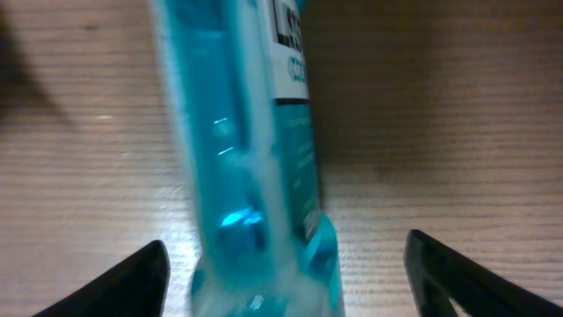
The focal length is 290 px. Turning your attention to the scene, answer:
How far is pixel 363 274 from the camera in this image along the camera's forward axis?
0.131 meters

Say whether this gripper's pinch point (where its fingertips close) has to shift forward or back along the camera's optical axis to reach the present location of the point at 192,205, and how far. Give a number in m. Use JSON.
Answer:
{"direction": "forward", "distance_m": 0.031}

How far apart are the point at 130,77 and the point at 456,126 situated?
0.137 meters

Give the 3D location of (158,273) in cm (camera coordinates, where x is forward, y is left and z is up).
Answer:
(8.1, 3.4, -3.3)

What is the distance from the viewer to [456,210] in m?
0.125

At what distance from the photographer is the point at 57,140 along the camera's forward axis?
4.79 inches

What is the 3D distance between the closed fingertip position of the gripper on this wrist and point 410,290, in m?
0.041

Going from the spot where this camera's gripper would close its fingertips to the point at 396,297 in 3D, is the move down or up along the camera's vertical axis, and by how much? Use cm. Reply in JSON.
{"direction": "down", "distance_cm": 3.0}

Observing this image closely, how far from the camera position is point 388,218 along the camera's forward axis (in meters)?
0.126

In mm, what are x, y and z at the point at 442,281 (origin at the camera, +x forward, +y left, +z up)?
(69, -40, -30)

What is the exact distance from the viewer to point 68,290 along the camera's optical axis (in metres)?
0.133

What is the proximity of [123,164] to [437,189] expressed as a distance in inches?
5.38

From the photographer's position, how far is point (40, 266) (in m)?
0.131

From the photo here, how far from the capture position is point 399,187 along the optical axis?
0.123 metres

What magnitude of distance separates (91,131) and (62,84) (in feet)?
0.073

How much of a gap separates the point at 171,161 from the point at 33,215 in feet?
0.225

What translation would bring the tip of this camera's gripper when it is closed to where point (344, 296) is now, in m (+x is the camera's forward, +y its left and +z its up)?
(0.038, -0.031, -0.030)

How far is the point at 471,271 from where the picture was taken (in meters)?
0.065

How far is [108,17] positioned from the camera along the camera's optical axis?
4.46 inches

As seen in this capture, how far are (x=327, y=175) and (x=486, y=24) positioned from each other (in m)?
0.087

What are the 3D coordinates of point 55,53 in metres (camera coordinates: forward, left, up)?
(0.116, 0.092, 0.043)

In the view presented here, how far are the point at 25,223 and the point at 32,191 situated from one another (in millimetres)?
16
